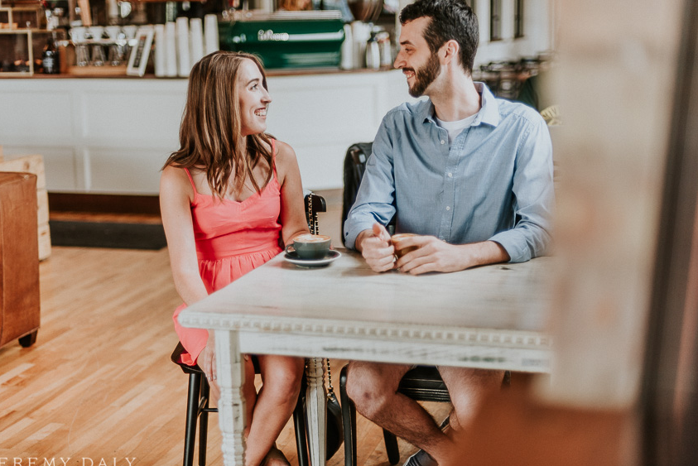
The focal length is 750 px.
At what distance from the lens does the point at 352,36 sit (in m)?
5.92

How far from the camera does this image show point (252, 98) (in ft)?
6.46

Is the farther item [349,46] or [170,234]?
[349,46]

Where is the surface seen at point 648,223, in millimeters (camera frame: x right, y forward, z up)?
(157, 392, 5)

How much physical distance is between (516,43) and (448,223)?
9125mm

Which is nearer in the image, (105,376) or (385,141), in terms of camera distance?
(385,141)

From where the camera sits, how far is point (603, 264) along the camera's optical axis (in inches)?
16.1

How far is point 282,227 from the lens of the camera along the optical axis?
81.1 inches

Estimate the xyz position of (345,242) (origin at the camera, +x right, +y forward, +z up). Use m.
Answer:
(-0.01, 1.86, -0.02)

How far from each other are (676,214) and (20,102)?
6155 mm

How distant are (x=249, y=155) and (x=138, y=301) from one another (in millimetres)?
1837

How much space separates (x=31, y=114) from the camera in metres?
5.80

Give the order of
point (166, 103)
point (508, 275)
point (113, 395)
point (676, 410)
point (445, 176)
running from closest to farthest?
point (676, 410) → point (508, 275) → point (445, 176) → point (113, 395) → point (166, 103)

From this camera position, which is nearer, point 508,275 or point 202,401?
point 508,275

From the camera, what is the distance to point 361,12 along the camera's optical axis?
287 inches

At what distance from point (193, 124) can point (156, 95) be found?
149 inches

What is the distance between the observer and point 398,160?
1959 millimetres

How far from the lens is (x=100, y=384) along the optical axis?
2652 millimetres

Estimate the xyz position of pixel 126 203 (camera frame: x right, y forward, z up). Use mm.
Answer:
(-1724, 5808, 231)

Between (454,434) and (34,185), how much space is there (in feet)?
6.57

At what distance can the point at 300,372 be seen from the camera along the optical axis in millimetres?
1760

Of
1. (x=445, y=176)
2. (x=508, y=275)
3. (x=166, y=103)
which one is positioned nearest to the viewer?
(x=508, y=275)

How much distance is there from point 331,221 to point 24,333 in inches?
106
